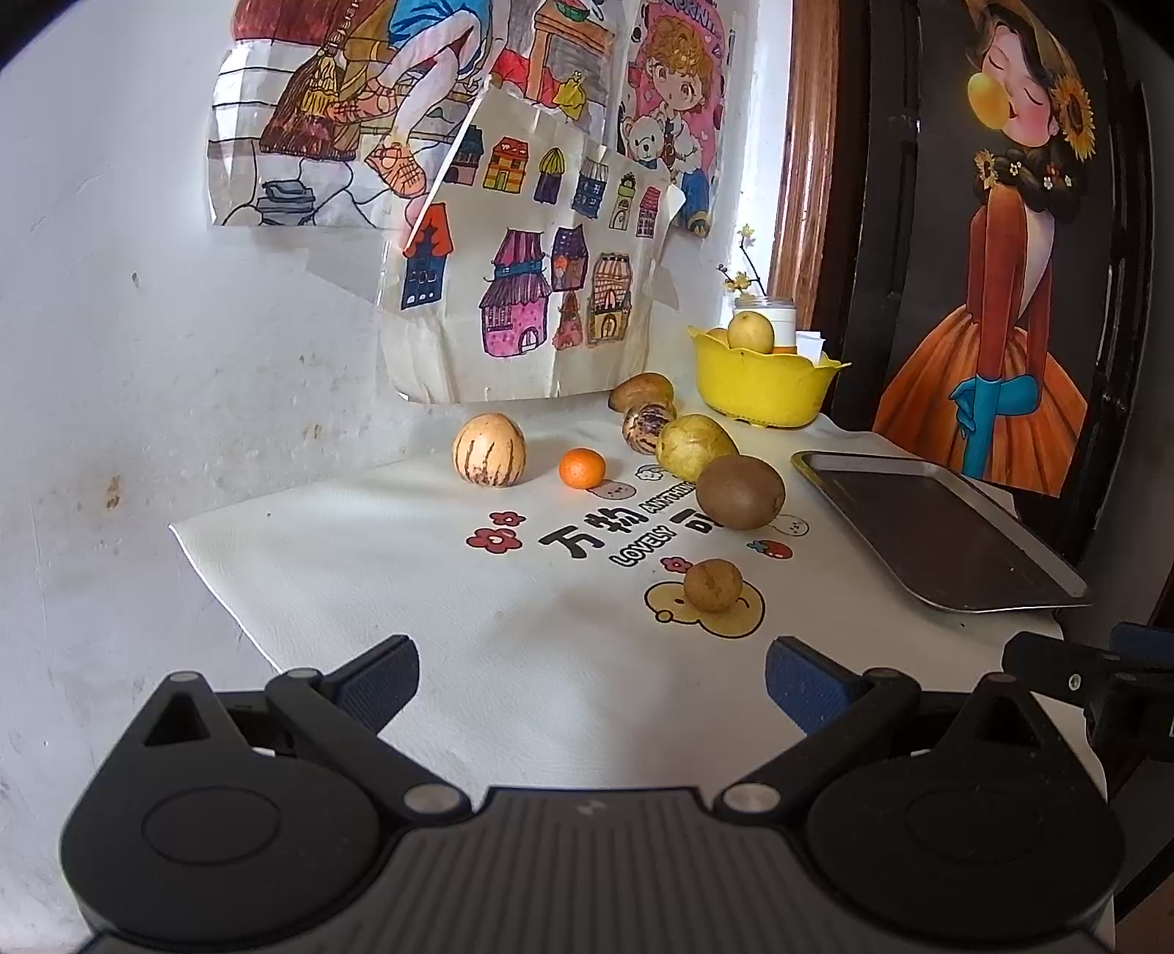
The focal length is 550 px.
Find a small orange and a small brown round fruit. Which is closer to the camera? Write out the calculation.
Small orange: at (580, 468), depth ~ 38.9 cm
Small brown round fruit: at (715, 581), depth ~ 26.3 cm
Depths: 26.3 < 38.9
Answer: small brown round fruit
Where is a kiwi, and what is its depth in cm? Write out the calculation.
Pixel: (739, 492)
Endpoints: (704, 469), (777, 514)
Size in the image = sqrt((777 - 704)**2 + (514 - 469)**2) = 86 px
Actual size ~ 5.8 cm
Depth = focal length * actual size / size in the image = 550 * 5.8 / 86 = 37.1 cm
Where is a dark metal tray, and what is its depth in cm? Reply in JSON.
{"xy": [943, 538], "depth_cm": 39.1}
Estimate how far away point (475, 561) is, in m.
0.287
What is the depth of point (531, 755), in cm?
17.5
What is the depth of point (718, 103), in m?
0.576
